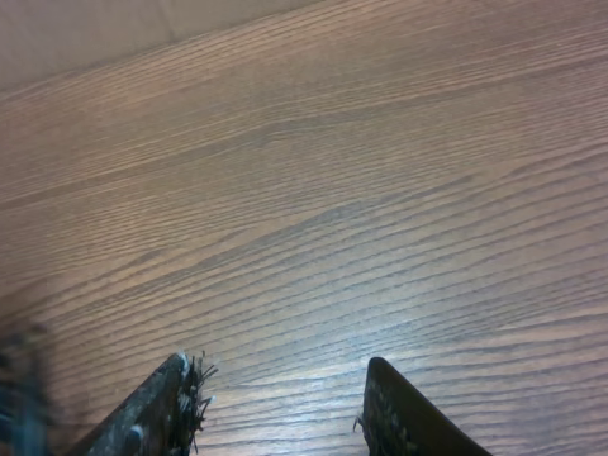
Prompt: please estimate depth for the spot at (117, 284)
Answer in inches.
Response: 13.2 inches

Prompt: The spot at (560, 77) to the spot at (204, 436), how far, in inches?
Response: 16.2 inches

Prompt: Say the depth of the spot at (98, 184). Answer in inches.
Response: 15.1 inches

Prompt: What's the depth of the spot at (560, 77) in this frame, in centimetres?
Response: 36.6 centimetres

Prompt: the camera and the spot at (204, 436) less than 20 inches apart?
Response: Yep

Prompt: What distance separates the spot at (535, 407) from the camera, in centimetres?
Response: 26.1 centimetres

